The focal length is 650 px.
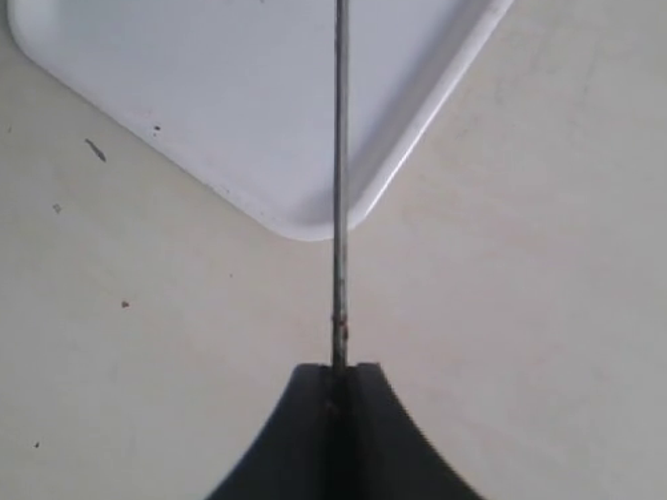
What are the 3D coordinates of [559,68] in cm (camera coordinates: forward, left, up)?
(24.3, -8.4, 6.7)

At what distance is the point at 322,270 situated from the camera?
266 millimetres

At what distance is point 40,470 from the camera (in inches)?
11.82

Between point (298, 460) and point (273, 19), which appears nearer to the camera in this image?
point (298, 460)

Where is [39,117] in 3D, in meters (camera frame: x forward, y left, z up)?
(0.299, 0.134, 0.060)

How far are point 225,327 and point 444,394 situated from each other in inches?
3.68

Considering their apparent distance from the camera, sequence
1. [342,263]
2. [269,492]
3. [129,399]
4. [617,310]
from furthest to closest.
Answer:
[129,399]
[342,263]
[617,310]
[269,492]

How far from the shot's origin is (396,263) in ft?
0.847

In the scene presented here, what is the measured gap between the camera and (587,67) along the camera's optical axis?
0.241 meters

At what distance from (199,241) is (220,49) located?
0.082 m

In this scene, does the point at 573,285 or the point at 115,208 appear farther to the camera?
the point at 115,208

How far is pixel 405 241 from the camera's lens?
25.7 centimetres

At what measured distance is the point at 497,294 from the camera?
0.249m

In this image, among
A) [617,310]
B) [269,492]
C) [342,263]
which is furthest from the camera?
[342,263]

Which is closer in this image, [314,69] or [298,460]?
[298,460]

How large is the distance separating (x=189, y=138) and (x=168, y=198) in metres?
0.028

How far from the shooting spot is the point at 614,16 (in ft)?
0.787

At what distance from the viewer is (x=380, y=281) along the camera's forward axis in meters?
0.260

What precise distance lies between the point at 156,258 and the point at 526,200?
156 mm

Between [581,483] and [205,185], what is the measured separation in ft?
0.610

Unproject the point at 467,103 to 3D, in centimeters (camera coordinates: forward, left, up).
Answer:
(25.1, -5.2, 5.7)

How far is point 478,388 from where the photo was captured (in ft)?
0.823

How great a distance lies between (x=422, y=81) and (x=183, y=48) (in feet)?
0.344
